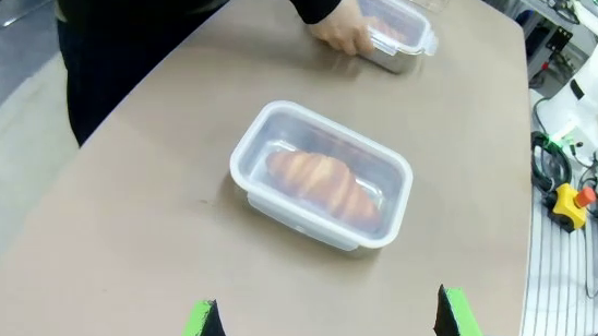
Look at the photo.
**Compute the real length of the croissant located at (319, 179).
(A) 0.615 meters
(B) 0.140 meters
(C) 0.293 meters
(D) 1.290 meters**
B

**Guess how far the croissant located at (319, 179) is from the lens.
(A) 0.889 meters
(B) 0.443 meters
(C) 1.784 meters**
B

